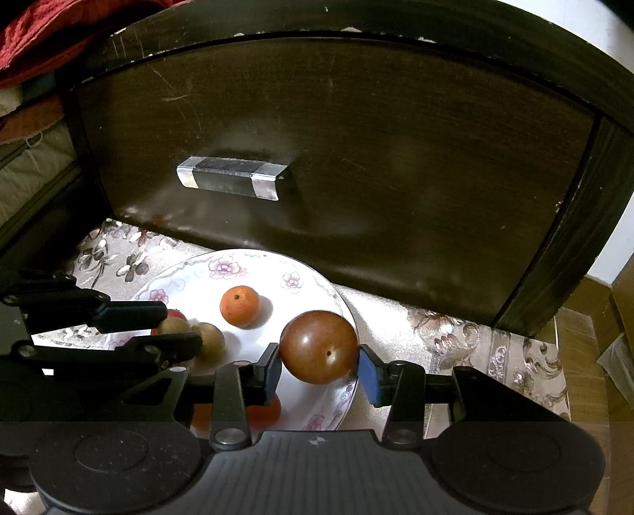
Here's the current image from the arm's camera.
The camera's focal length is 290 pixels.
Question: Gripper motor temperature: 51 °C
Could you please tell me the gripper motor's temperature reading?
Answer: 51 °C

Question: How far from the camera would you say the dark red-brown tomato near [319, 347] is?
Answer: 12.3 cm

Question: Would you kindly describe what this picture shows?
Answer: A black robotic gripper holds a round, dark red-brown tomato over a white plate with pink flowers and other small round produce, in front of a dark wooden panel.

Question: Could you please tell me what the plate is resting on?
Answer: A shiny floral cloth

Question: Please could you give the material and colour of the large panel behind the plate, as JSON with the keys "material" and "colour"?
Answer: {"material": "wood", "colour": "dark brown"}

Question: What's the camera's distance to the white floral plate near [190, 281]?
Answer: 22.5 cm

